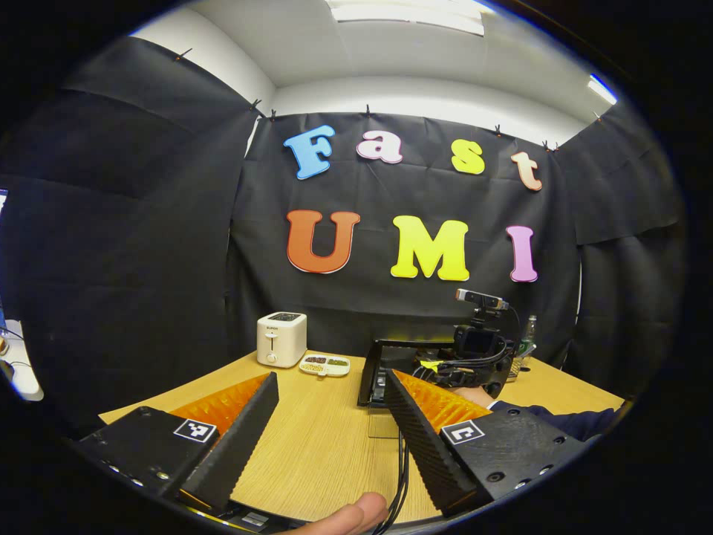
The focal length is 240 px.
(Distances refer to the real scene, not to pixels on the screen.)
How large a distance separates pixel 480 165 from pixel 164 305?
1.509 metres

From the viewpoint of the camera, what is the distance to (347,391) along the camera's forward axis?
19.22 inches

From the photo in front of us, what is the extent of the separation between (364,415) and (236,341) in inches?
29.25

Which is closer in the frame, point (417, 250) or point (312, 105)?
point (417, 250)

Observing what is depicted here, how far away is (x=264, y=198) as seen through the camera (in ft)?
3.075

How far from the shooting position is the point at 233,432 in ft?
0.209

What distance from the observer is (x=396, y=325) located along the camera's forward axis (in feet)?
2.842

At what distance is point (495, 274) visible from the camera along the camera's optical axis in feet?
2.821

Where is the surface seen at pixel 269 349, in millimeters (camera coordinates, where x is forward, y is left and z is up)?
(575, 233, -253)

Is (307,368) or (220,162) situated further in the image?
(220,162)

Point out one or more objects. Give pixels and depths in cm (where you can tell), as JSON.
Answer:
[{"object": "white toaster", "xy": [281, 339], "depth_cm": 57.9}, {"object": "black electric oven", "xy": [378, 364], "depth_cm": 41.6}, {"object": "dark sleeve", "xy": [570, 419]}, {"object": "bottle", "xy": [528, 334], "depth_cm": 63.1}, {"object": "wooden table", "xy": [318, 438], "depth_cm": 29.1}]

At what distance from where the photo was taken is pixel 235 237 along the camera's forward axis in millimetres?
899

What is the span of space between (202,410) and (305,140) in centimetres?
124.8

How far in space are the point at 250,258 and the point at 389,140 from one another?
90.8cm

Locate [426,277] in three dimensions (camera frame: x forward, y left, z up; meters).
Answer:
(0.892, -0.273, -0.043)

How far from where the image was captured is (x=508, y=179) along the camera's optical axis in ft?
3.071

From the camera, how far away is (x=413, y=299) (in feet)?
2.885

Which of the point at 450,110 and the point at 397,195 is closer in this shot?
the point at 397,195
